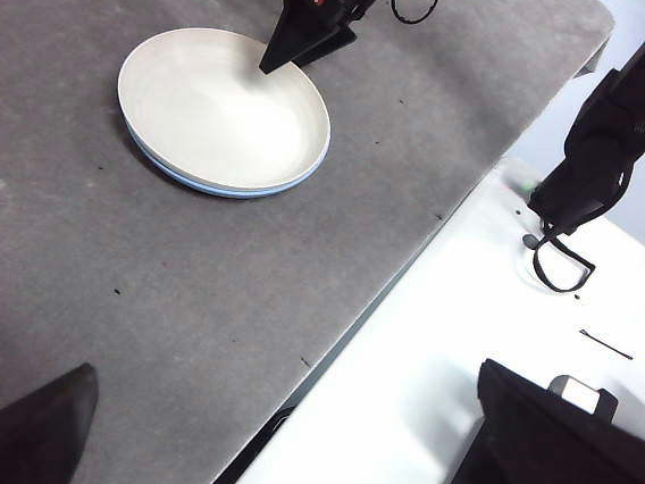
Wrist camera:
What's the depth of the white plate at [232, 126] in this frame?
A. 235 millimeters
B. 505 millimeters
B
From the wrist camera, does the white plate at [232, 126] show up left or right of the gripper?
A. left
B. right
A
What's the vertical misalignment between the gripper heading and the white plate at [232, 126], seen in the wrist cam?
up: 9 millimeters
